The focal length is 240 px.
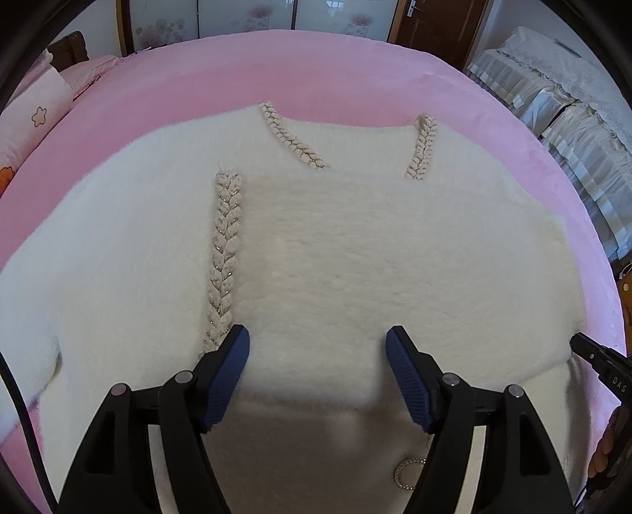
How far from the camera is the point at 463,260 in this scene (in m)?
0.150

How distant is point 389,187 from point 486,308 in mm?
112

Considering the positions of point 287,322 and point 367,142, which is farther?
point 367,142

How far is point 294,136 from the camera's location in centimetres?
20.8

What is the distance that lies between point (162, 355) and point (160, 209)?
0.099m

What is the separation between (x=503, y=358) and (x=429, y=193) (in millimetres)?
140

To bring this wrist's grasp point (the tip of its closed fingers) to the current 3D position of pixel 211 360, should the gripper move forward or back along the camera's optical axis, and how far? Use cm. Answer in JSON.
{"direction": "back", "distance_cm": 4.6}

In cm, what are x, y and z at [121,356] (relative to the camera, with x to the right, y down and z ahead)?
(-10.8, 4.9, 9.9)

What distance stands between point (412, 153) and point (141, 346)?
0.276 metres

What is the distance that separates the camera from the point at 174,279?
12.6 cm

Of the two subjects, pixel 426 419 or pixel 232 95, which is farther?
pixel 232 95

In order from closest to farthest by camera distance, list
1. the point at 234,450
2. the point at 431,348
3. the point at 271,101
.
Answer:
the point at 234,450, the point at 431,348, the point at 271,101

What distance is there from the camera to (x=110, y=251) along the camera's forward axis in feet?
0.406

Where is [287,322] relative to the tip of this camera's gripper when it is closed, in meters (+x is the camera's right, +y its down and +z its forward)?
(-0.013, -0.008, -0.011)

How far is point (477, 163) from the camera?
0.220 m

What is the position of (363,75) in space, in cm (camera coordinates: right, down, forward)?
(10.1, -39.3, 37.4)

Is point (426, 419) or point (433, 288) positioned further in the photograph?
point (433, 288)

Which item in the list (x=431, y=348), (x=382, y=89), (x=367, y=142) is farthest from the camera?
(x=382, y=89)

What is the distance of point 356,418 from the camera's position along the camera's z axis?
0.349 feet

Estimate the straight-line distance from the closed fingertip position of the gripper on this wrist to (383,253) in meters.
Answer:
0.062

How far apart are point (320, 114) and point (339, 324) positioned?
0.254 meters

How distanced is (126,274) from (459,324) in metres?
0.209

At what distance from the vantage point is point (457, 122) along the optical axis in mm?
316

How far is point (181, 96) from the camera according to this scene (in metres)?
0.282

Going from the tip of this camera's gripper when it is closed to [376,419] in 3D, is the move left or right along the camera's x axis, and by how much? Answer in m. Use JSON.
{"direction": "right", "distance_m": 0.033}

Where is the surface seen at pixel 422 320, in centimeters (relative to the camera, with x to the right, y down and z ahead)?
(6.2, 3.0, 12.8)

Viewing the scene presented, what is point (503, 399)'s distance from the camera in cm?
6.0
